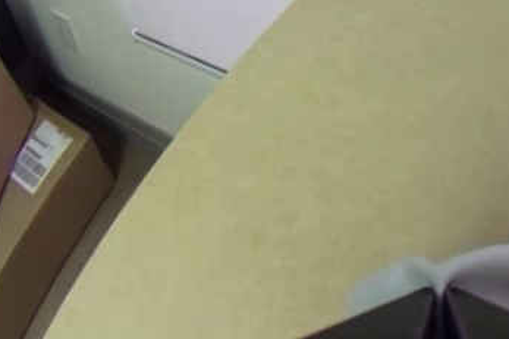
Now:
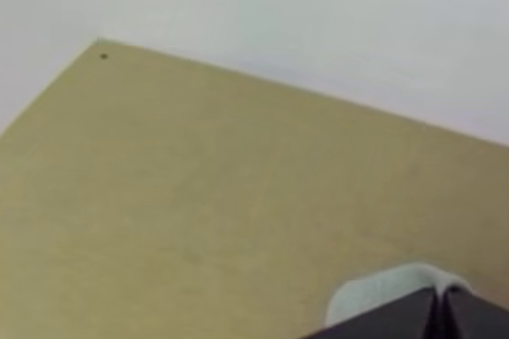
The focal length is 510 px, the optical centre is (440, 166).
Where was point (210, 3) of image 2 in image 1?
out of view
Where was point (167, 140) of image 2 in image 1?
out of view
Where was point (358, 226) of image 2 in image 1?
out of view
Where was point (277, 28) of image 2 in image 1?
out of view
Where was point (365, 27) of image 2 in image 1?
out of view
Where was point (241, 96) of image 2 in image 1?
out of view
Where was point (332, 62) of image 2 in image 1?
out of view
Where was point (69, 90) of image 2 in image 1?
out of view
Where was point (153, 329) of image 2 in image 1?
out of view
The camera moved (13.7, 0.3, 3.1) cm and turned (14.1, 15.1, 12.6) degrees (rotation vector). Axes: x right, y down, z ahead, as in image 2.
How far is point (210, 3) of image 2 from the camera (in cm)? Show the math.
Same point in image 1: out of view, so can't triangulate
Depth by eye ≈ 36.6 cm
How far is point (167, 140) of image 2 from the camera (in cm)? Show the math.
Same point in image 1: out of view, so can't triangulate
Depth by eye ≈ 31.8 cm
